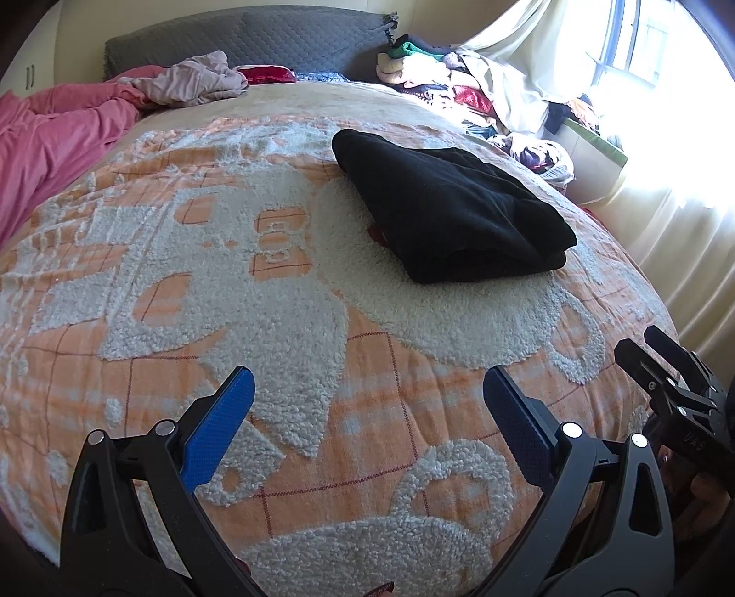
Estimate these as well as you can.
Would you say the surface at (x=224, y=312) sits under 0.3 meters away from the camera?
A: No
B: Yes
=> B: Yes
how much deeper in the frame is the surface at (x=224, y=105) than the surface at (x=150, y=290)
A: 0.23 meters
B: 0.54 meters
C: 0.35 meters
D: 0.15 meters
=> B: 0.54 meters
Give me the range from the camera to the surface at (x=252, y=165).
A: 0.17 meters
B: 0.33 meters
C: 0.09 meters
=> B: 0.33 meters
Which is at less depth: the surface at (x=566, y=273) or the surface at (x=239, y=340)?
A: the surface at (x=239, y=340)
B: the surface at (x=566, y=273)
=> A: the surface at (x=239, y=340)
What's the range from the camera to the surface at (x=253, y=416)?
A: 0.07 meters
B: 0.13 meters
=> B: 0.13 meters
